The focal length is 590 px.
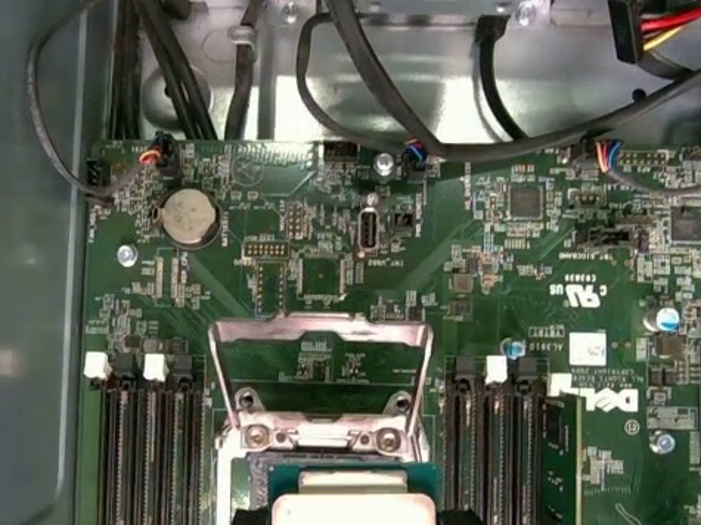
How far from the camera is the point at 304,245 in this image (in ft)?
0.707

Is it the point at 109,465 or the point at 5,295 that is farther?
the point at 109,465

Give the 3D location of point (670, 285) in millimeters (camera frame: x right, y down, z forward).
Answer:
(115, 9, 216)

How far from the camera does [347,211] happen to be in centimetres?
21.8

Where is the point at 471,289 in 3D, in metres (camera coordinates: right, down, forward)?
(0.043, 0.010, 0.213)

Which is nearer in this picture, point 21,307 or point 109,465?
point 21,307

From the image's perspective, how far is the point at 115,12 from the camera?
237mm

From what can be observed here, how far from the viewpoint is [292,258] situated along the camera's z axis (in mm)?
215

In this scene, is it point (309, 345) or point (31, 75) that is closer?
point (31, 75)

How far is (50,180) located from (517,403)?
17.8 cm

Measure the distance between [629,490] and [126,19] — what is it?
26.3 centimetres

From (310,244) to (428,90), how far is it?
79 mm

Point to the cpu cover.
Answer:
[316, 329]

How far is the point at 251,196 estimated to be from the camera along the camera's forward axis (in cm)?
21.7

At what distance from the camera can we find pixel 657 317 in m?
0.206

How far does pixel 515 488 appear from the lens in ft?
0.667

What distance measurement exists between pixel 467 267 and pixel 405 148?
0.162 feet

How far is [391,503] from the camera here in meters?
0.142
